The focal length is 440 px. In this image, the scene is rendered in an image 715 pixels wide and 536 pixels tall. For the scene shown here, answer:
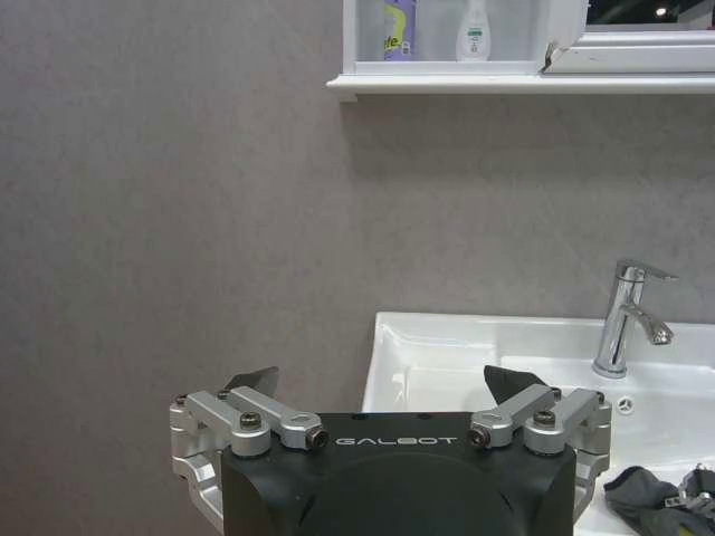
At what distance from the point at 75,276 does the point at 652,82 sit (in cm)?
102.4

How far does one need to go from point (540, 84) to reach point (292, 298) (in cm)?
53.6

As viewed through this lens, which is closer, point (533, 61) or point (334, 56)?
point (533, 61)

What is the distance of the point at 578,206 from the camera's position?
29.09 inches

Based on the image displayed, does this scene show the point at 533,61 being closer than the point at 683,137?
Yes

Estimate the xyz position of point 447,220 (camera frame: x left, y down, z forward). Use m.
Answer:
(-0.152, -0.092, 0.764)

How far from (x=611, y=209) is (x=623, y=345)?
0.743ft

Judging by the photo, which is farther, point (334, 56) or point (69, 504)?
point (69, 504)

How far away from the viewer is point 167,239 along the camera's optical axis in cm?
82.4

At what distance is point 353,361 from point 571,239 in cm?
45.0

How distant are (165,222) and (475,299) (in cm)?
58.7

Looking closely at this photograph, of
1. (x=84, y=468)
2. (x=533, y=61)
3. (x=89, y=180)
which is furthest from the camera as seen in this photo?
(x=84, y=468)

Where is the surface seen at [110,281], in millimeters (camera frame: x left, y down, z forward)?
(489, 16, 856)

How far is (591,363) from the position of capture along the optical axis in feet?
2.474

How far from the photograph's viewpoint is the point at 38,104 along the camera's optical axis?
783 mm

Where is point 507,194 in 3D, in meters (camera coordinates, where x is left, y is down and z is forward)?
(-0.251, -0.134, 0.744)

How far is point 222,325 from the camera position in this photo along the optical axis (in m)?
0.858

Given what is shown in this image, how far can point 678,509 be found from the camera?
0.517 metres

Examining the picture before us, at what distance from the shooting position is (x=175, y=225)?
2.677 feet

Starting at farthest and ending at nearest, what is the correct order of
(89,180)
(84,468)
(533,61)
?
(84,468) > (89,180) > (533,61)

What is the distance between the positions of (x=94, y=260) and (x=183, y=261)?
0.597ft

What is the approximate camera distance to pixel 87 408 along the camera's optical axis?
935 mm

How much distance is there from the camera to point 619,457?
0.676 meters
